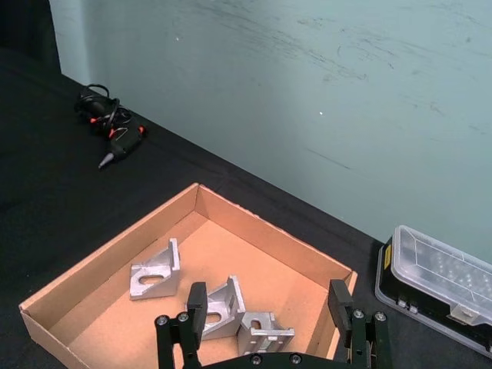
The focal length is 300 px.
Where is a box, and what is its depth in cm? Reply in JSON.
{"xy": [84, 318], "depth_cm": 24.0}
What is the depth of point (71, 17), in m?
0.859
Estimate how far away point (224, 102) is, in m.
0.768
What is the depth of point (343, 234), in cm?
41.1
